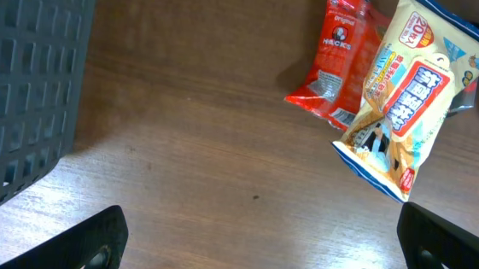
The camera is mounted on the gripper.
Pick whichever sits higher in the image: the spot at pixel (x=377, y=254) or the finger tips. In the image, the finger tips appear higher than the spot at pixel (x=377, y=254).
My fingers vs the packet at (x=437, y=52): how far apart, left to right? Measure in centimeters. With respect to the gripper tips, the lateral displacement of the packet at (x=437, y=52) is 19 cm right.
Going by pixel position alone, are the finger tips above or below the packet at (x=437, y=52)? The finger tips appear below the packet at (x=437, y=52) in the picture.
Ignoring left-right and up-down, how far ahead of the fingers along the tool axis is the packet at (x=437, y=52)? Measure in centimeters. The approach-axis offset between the TCP and the packet at (x=437, y=52) is 23 cm.
